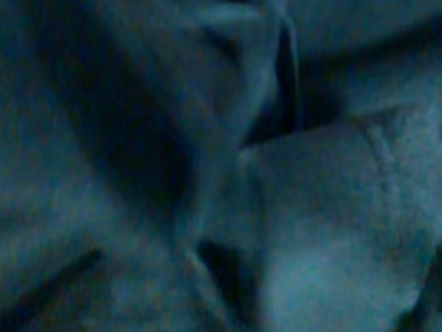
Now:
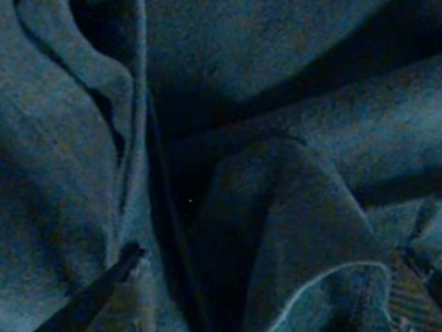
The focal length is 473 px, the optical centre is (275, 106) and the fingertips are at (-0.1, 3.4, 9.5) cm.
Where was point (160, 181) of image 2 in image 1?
[292, 107]
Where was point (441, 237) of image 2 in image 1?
out of view
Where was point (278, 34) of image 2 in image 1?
out of view
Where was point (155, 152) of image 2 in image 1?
[291, 83]
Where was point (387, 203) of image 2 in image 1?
out of view
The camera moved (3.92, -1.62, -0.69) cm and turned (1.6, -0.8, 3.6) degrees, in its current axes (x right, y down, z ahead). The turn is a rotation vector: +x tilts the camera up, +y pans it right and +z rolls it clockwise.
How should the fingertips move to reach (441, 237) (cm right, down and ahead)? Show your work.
Match in image 1: out of view, so can't triangulate
Depth by eye ≈ 12.8 cm
Right of the camera = (x - centre x) × depth / focal length = (441 - 275) × 12.8 / 473 = 4.5 cm
Down from the camera = (y - centre y) × depth / focal length = (237 - 106) × 12.8 / 473 = 3.5 cm
Offset = (right, down, depth) - fingertips = (4.5, 3.5, 12.8) - (-0.1, 3.4, 9.5) = (4.6, 0.1, 3.3) cm
Between the fingers? no
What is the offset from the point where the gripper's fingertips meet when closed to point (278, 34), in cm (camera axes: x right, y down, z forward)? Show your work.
Match in image 1: out of view, so can't triangulate
Depth by eye ≈ 12.2 cm
Right of the camera = (x - centre x) × depth / focal length = (278 - 275) × 12.2 / 473 = 0.1 cm
Down from the camera = (y - centre y) × depth / focal length = (34 - 106) × 12.2 / 473 = -1.9 cm
Offset = (right, down, depth) - fingertips = (0.1, -1.9, 12.2) - (-0.1, 3.4, 9.5) = (0.2, -5.3, 2.7) cm
Between the fingers? no
